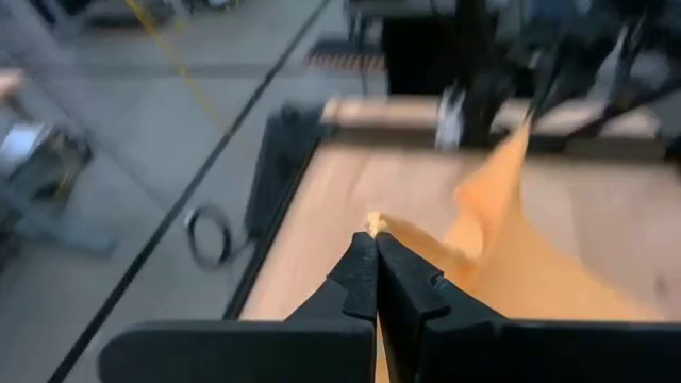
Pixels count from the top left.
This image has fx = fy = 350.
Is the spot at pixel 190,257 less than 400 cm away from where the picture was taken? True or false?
true
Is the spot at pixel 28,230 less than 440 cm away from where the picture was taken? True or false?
true
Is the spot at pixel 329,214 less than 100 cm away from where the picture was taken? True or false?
true
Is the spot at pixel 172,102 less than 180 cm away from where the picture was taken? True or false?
false
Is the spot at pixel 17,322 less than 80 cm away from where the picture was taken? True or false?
false
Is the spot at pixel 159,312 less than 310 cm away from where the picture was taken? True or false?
true
